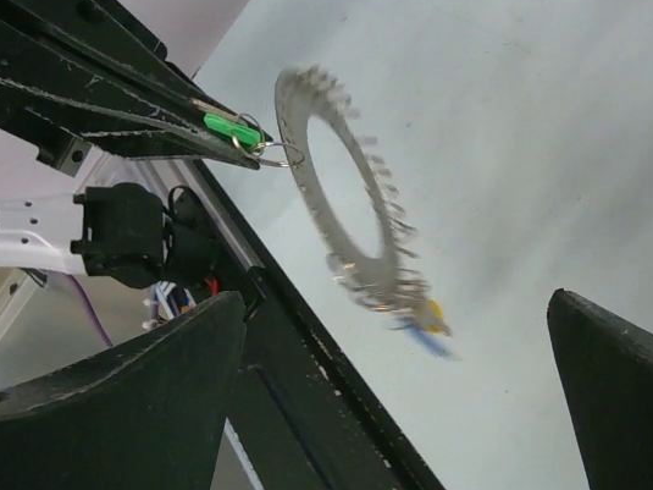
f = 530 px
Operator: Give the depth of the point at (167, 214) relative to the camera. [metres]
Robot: Looks like 0.561 metres.
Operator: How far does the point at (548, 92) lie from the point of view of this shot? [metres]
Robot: Estimated at 0.417 metres.
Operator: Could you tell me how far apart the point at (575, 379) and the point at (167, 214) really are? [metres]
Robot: Best guess: 0.496 metres.
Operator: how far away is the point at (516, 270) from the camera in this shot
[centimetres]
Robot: I'd say 40.2 centimetres.
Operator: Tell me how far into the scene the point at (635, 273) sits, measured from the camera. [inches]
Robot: It's 13.7 inches away.
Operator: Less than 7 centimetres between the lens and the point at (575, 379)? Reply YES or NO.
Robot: NO
